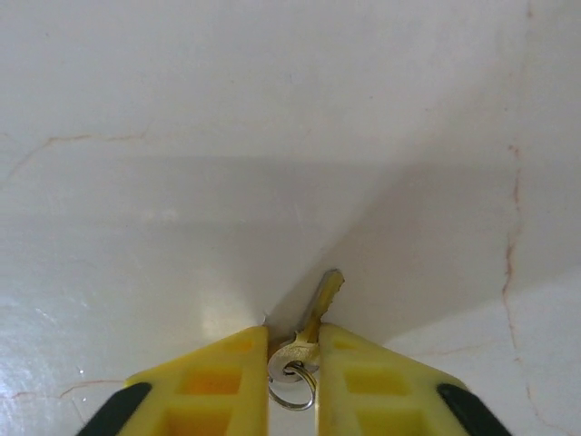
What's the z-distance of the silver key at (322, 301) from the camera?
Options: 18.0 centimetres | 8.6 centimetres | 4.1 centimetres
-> 8.6 centimetres
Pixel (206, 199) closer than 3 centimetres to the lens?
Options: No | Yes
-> No
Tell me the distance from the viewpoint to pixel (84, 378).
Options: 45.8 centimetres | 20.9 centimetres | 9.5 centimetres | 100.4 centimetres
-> 9.5 centimetres
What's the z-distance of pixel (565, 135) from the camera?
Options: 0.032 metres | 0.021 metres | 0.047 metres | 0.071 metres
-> 0.071 metres
